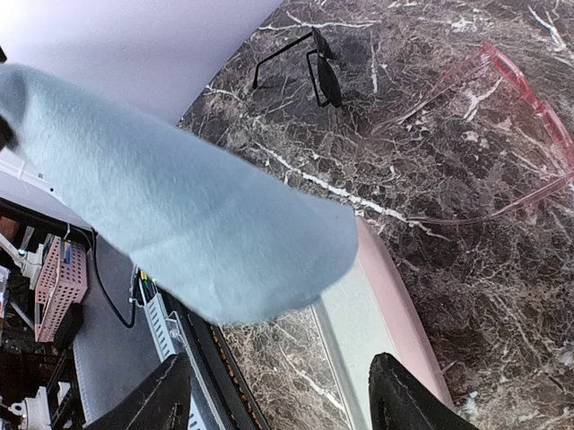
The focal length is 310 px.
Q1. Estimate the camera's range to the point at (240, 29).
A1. approx. 0.562 meters

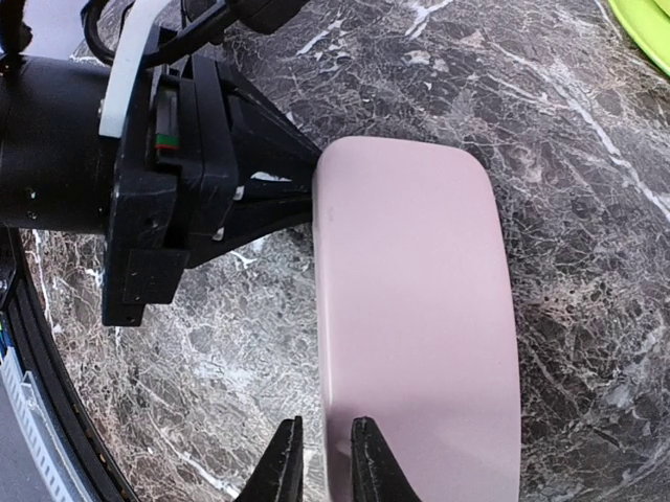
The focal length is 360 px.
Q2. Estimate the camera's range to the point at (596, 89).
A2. approx. 0.140 meters

